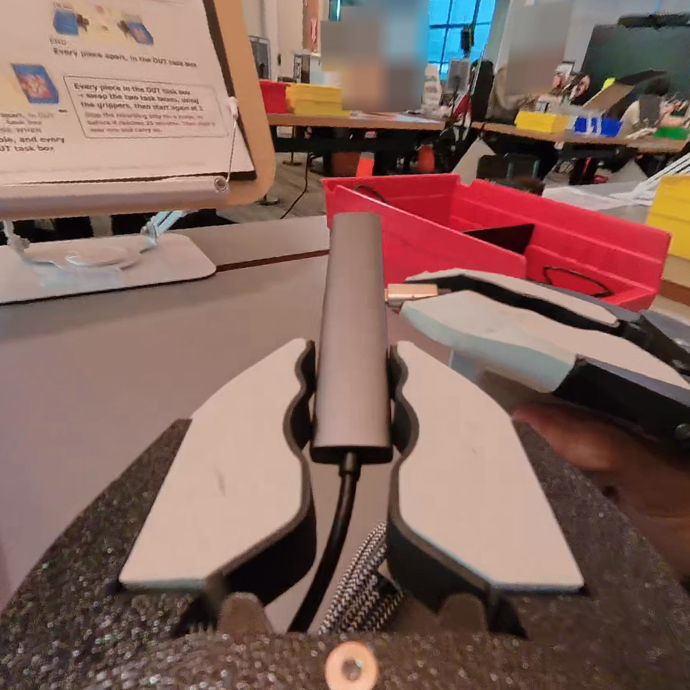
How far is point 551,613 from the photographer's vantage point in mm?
55

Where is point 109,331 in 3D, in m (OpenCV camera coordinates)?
(-0.202, -0.009, 0.371)

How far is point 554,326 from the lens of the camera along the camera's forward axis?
0.139 metres

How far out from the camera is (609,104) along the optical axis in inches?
125.11

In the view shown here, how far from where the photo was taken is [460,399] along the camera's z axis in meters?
0.098

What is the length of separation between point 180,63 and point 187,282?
19.8 centimetres

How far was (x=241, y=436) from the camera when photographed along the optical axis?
0.088 meters

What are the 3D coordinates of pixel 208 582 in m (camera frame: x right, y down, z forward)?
(-0.020, 0.035, 0.059)

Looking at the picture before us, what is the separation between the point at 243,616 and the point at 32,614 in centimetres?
2.9

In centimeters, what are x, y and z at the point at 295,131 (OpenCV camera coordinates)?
(-22.5, -96.6, 205.3)

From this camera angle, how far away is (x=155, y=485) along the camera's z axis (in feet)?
0.249

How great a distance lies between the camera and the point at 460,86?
4.851m

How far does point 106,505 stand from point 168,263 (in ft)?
1.571

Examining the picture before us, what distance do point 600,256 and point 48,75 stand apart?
0.516 metres

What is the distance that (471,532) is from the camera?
0.217ft

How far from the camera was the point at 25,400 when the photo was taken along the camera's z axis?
0.935 ft

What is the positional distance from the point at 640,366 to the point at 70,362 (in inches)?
14.20
